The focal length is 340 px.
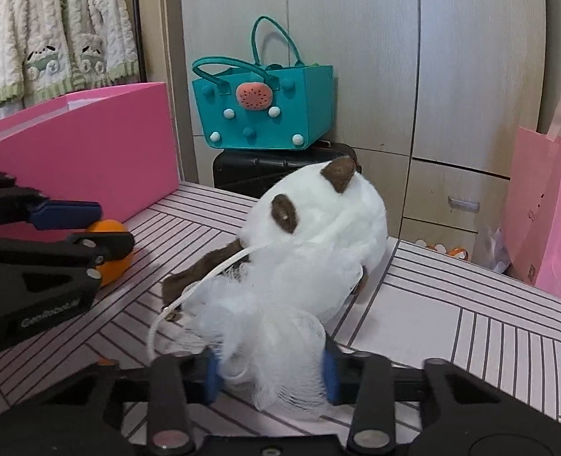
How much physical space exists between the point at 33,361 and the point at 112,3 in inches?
49.61

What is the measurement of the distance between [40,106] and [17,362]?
1.102ft

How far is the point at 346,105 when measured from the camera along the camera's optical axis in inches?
34.85

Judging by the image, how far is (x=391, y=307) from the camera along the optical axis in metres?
0.190

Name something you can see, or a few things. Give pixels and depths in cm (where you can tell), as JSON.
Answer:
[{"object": "teal felt bag", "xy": [260, 112], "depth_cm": 78.3}, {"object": "white mesh bath pouf", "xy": [275, 350]}, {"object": "knitted cardigan", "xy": [59, 25], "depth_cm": 80.9}, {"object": "hanging pink paper bag", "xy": [549, 204], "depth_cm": 42.1}, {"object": "striped table", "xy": [481, 328], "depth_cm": 17.1}, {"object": "black case", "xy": [265, 168], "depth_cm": 81.5}]

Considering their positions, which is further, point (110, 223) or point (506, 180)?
point (506, 180)

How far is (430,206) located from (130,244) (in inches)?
35.92

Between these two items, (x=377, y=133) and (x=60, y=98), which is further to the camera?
(x=377, y=133)

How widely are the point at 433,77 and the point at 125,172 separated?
799 millimetres

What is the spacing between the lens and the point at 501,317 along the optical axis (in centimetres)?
17.8

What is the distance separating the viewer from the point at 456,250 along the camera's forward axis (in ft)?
3.045

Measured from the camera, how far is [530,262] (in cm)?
46.6

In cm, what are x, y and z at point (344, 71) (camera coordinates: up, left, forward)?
(42.4, -17.2, 84.1)

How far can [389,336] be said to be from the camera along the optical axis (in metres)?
0.170

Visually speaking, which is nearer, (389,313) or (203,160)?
(389,313)

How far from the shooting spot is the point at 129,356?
156 millimetres

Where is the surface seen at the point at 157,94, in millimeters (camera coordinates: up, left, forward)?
(122, 108, 275)

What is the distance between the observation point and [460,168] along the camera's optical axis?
2.770 feet
